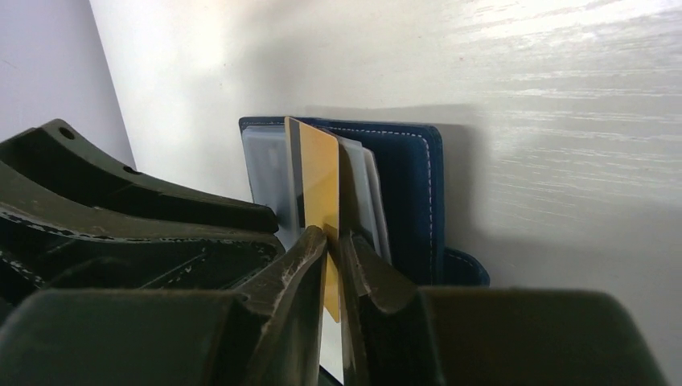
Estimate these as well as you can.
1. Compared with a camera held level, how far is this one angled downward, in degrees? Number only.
37
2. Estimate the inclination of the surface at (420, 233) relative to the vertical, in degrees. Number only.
88
